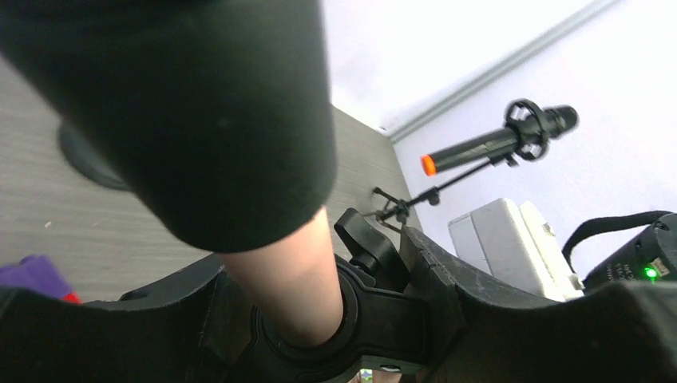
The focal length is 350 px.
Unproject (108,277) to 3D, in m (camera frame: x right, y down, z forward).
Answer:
(-0.223, 0.081, 0.330)

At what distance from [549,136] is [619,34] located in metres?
0.491

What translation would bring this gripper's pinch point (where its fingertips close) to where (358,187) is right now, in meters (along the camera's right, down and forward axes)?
(0.047, -0.031, 0.635)

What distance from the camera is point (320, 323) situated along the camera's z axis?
0.083 meters

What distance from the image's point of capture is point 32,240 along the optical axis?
0.300 metres

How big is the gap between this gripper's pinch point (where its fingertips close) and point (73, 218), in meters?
0.313

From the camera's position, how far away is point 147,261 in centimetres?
36.5

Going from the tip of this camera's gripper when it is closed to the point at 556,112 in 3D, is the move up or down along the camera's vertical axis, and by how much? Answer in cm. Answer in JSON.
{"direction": "up", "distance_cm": 13.8}

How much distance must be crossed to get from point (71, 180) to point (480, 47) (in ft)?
2.921

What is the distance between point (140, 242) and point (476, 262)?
363mm

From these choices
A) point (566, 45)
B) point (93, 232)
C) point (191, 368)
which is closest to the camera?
point (191, 368)

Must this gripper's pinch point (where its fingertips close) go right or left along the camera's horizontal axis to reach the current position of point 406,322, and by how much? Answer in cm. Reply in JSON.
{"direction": "right", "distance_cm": 2.2}

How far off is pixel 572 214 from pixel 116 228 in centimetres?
84.8

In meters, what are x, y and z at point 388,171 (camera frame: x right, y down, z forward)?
(0.139, -0.062, 0.955)

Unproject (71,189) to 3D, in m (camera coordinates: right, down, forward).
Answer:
(-0.267, -0.004, 0.341)

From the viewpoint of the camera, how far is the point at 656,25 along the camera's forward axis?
0.728 metres

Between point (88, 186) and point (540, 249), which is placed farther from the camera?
point (88, 186)

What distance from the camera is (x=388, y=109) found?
3.290ft

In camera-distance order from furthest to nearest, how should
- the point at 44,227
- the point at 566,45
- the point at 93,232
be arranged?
1. the point at 566,45
2. the point at 93,232
3. the point at 44,227

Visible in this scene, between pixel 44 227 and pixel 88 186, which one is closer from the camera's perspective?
pixel 44 227

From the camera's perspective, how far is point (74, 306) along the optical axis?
42 millimetres

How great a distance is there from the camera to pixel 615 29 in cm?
77.3

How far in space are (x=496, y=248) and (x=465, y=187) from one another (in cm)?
86.5

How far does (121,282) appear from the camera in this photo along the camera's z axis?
33.7cm

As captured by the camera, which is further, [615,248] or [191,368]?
[615,248]

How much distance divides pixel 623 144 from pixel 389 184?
514 millimetres

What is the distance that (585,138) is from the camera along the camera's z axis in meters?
0.768
